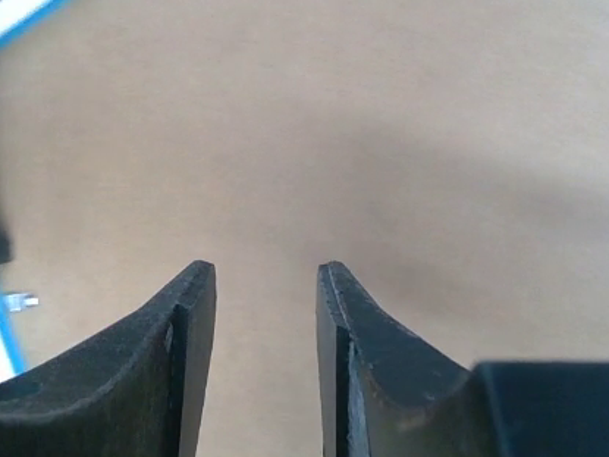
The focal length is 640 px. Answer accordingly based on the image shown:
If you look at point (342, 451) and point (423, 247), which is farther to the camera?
point (423, 247)

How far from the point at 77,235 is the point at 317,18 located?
0.464ft

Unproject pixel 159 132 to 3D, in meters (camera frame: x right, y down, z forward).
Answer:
(-0.062, -0.041, 0.268)

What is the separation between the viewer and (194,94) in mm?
262

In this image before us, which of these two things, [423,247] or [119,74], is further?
[119,74]

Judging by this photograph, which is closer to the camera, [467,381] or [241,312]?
[467,381]

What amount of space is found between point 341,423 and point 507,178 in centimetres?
14.8

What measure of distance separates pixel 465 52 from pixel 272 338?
132 millimetres

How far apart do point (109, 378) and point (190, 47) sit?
8.10 inches

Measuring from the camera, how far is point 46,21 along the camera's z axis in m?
0.283

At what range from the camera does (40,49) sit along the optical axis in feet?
0.935

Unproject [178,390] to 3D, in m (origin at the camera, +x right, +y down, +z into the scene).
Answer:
(-0.022, 0.029, 0.114)

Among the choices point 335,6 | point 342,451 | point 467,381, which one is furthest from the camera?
point 335,6

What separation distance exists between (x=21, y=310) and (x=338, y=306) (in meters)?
0.228

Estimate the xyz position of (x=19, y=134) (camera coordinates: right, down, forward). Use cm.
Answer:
(-13.2, -4.4, 29.0)

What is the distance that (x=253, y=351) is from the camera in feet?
0.849

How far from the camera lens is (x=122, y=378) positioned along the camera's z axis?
80 millimetres

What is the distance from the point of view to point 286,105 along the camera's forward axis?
25.0 centimetres

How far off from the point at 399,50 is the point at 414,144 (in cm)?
3.6

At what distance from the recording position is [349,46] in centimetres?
24.1

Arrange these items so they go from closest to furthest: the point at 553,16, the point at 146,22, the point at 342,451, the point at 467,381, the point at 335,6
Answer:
the point at 467,381 → the point at 342,451 → the point at 553,16 → the point at 335,6 → the point at 146,22

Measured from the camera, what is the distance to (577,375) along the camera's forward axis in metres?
0.035

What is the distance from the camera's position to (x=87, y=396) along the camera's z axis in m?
0.072
